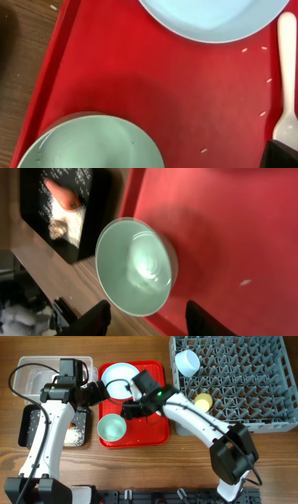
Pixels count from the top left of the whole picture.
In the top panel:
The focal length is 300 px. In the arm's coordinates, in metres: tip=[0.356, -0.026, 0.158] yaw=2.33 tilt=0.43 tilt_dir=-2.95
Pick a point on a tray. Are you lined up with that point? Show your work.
Tray: at (192, 151)
Going straight down, the gripper lands at: (72, 71)
Offset right in the picture: about 0.120 m
Offset up in the picture: about -0.085 m
Picture right, in the arm's axes = (cos(yaw), sin(yaw)) = (cos(2.33), sin(2.33)) = (-0.688, 0.725)
Picture up, in the arm's axes = (-sin(yaw), cos(yaw)) = (-0.725, -0.688)
Move = offset right * picture right + offset up * picture up = 0.120 * (-0.688, 0.725) + (-0.085) * (-0.725, -0.688) = (-0.021, 0.145) m
Goal = tip + move = (0.356, -0.026) + (-0.021, 0.145) = (0.335, 0.119) m
Distance to move = sqrt((-0.021)^2 + 0.145^2) = 0.147 m
Lined up (within 0.02 m)? 0.147 >= 0.02, so no
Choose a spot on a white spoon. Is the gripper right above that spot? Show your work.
White spoon: at (286, 83)
Going straight down, the gripper lands at: (72, 71)
Offset right in the picture: about 0.220 m
Offset up in the picture: about -0.018 m
Picture right, in the arm's axes = (cos(yaw), sin(yaw)) = (cos(2.33), sin(2.33)) = (-0.688, 0.725)
Picture up, in the arm's axes = (-sin(yaw), cos(yaw)) = (-0.725, -0.688)
Move = offset right * picture right + offset up * picture up = 0.220 * (-0.688, 0.725) + (-0.018) * (-0.725, -0.688) = (-0.138, 0.172) m
Goal = tip + move = (0.356, -0.026) + (-0.138, 0.172) = (0.218, 0.146) m
Distance to move = sqrt((-0.138)^2 + 0.172^2) = 0.221 m
Lined up (within 0.02 m)? 0.221 >= 0.02, so no
